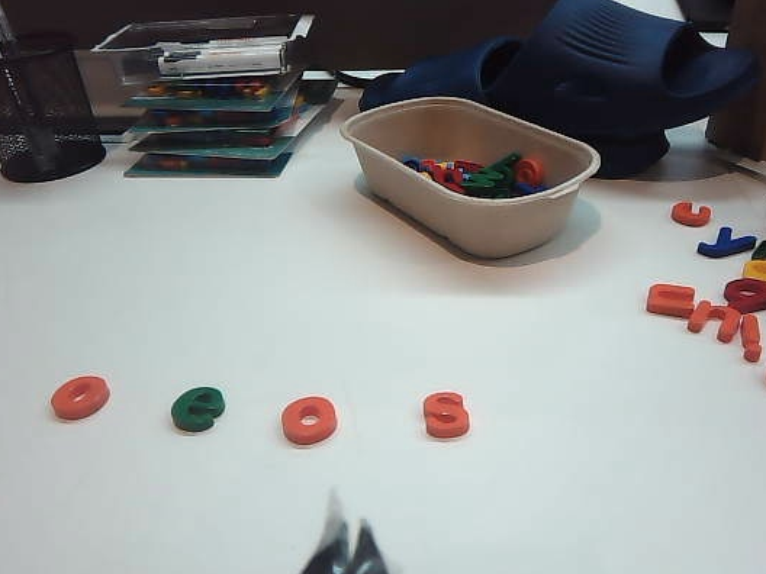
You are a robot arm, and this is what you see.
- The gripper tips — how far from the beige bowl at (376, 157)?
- 35.9 cm
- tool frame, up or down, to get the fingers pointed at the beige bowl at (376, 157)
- down
